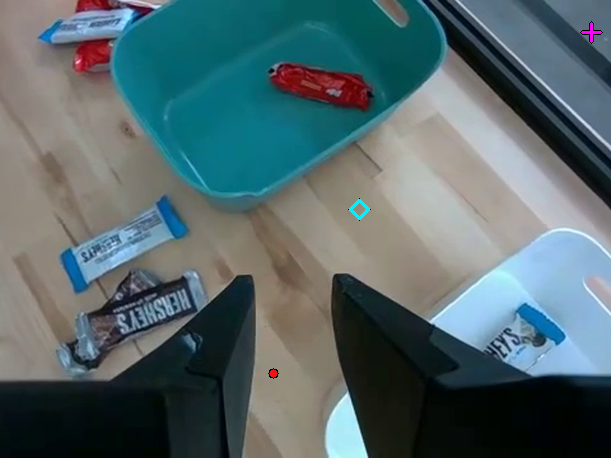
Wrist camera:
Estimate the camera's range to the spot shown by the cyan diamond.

33.0 cm.

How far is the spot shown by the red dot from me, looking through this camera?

29.1 cm.

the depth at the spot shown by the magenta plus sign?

149.6 cm.

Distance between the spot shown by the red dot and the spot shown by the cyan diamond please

13.9 cm.

